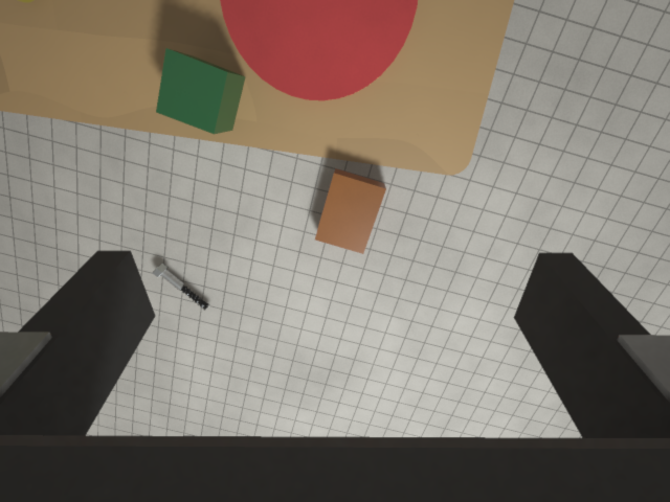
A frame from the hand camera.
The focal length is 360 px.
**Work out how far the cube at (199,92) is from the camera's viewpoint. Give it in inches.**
I'd say 7.2 in.

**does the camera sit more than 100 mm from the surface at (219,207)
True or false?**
True.

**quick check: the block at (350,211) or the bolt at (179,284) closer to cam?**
That's the block.

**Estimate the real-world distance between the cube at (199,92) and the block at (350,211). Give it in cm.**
Just about 10.3 cm.

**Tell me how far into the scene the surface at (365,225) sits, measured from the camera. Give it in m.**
Estimated at 0.220 m.

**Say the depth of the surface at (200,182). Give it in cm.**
23.2 cm from the camera.

